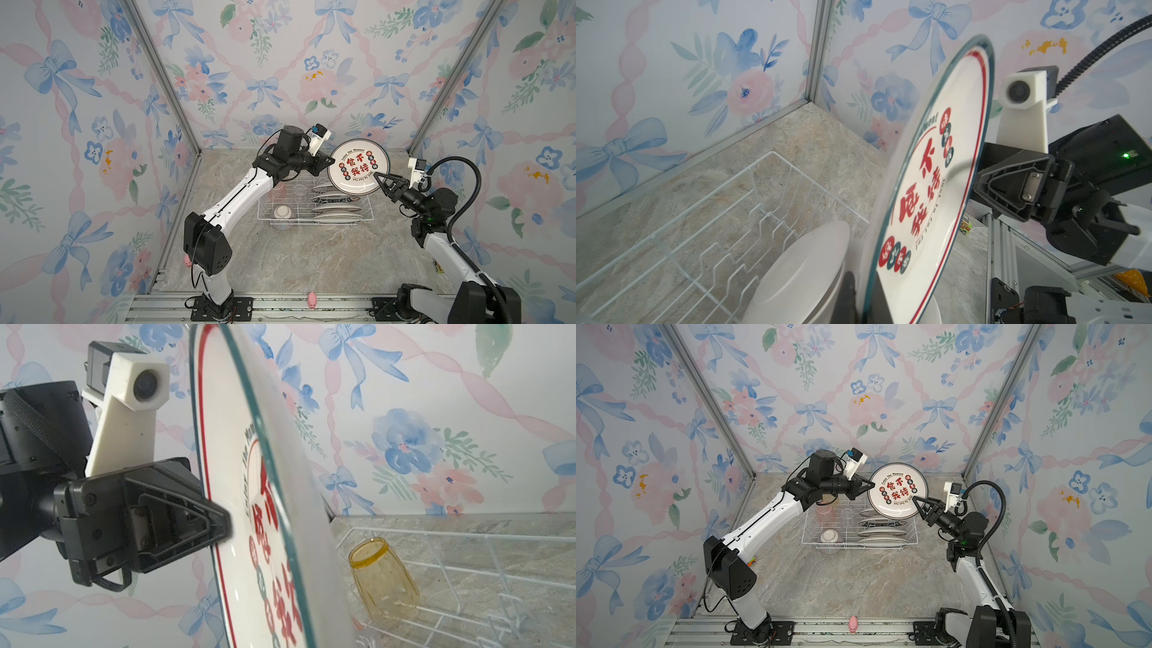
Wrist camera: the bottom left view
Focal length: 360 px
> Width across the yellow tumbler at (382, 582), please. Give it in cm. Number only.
7.7
